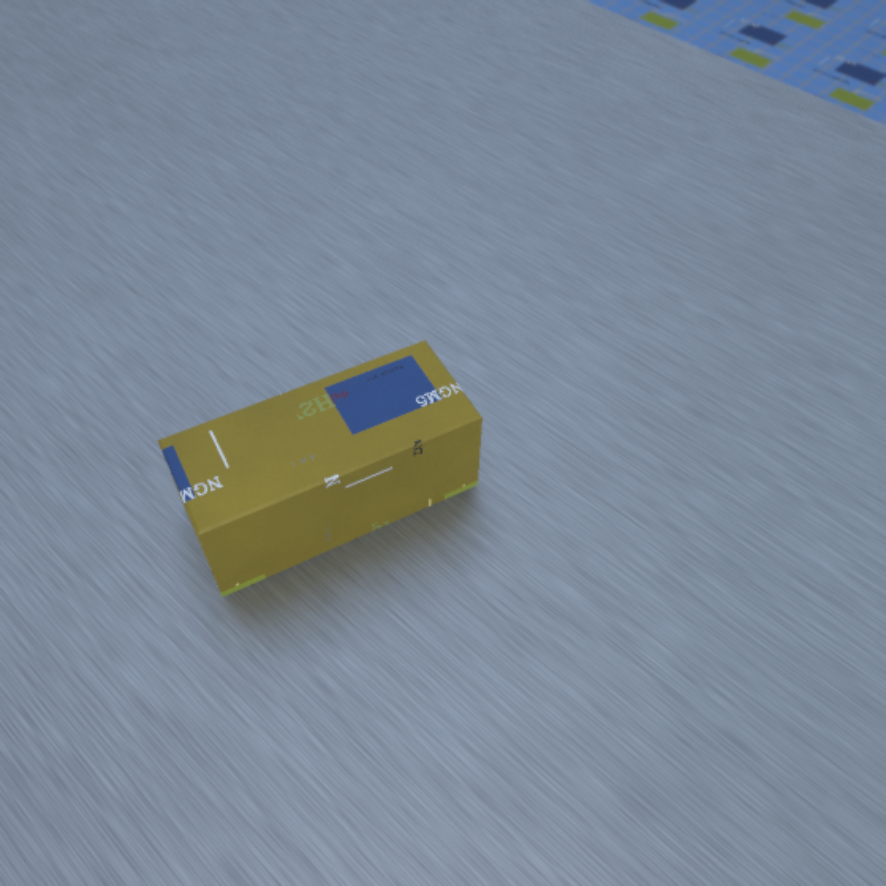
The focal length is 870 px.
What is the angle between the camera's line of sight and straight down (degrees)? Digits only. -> 38
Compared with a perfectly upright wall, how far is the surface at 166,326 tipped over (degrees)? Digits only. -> 90
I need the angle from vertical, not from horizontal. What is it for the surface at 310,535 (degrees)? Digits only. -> 0
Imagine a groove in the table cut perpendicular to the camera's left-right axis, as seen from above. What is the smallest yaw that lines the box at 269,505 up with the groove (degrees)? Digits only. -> 61
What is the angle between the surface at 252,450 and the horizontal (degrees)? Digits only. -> 0
